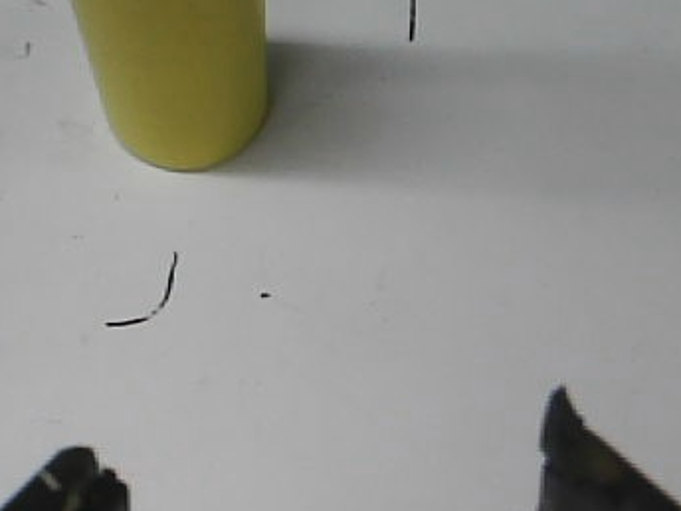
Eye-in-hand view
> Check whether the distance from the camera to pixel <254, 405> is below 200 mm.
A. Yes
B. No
B.
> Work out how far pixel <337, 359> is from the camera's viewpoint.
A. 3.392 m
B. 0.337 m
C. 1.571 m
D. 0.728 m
B.
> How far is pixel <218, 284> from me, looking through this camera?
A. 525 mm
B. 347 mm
B.
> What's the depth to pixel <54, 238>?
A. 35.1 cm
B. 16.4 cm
A.
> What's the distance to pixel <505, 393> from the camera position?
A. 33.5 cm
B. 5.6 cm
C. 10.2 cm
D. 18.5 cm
A.
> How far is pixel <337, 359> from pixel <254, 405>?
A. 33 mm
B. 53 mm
A.
